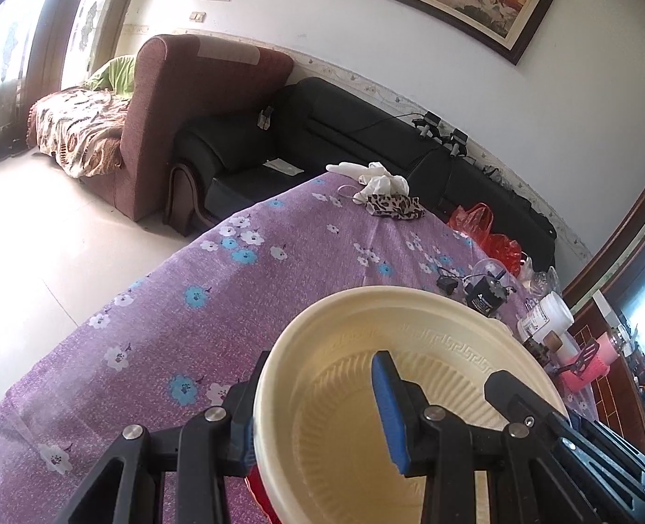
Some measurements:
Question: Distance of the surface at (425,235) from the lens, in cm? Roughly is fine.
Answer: It's 57 centimeters away.

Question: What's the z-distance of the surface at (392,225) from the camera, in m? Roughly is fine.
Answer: Its depth is about 0.53 meters.

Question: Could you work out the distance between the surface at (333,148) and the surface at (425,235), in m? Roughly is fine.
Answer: Roughly 1.01 meters in a straight line.

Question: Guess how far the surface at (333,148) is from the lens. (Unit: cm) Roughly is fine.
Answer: About 141 centimeters from the camera.

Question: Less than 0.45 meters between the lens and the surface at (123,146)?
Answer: no

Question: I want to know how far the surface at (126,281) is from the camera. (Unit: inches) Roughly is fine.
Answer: Maybe 40 inches.

